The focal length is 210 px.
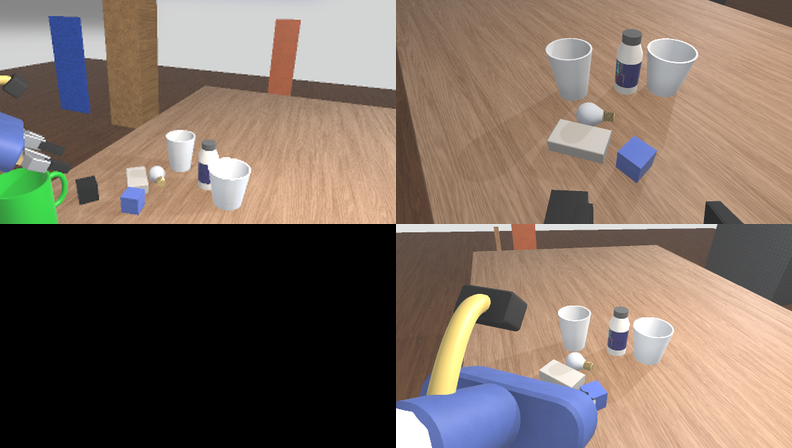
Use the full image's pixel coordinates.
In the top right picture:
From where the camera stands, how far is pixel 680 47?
36.1cm

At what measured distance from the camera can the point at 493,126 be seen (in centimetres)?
32.3

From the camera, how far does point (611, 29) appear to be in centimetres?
57.4

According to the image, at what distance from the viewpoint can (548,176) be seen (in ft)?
0.85

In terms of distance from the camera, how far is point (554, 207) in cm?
19.7

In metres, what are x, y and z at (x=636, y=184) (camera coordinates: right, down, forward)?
(0.053, 0.090, 0.249)

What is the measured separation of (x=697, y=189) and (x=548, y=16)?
60.0 cm

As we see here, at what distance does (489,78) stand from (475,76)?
2.8cm

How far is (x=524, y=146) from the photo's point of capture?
0.968ft

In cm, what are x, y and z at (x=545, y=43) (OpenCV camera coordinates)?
(-11.4, -16.1, 51.1)

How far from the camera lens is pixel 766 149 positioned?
281 mm

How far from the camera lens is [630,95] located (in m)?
0.37

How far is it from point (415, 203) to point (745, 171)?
3.834 feet

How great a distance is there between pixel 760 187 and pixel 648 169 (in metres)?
0.14
